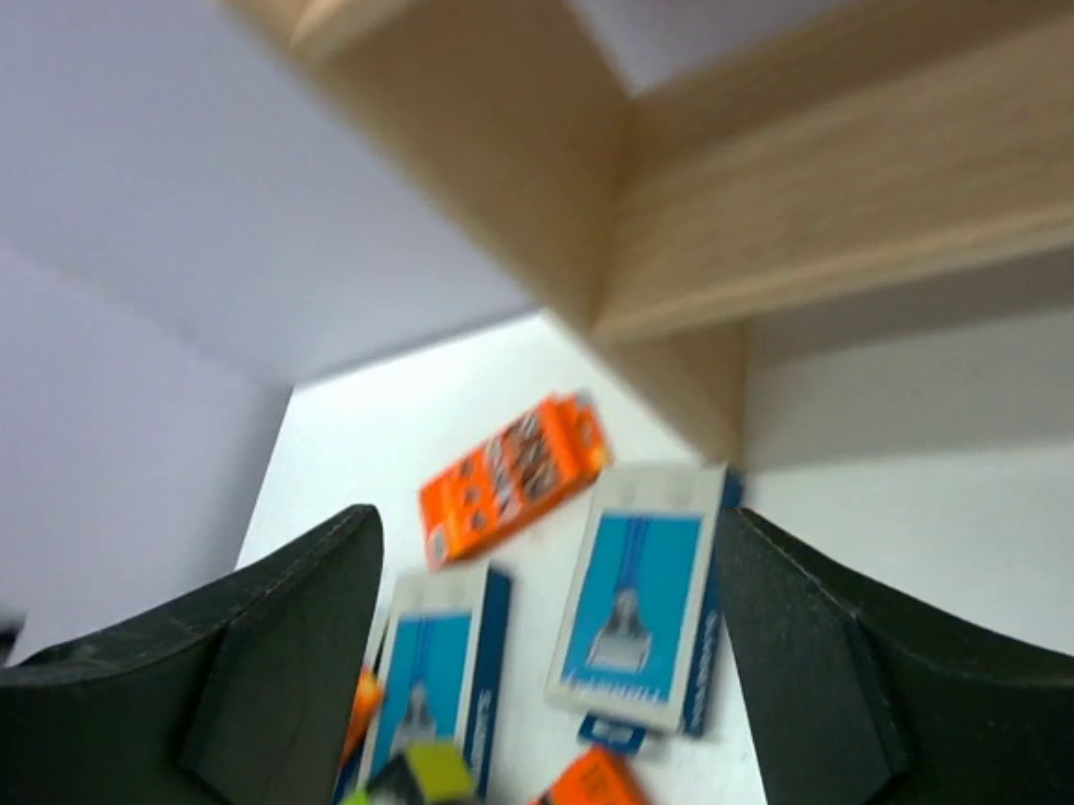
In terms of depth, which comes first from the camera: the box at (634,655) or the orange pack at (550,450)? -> The closer one is the box.
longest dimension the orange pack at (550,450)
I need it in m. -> I'd put the orange pack at (550,450) at 0.201 metres.
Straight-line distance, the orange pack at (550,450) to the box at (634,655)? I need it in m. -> I'd say 0.209 metres.
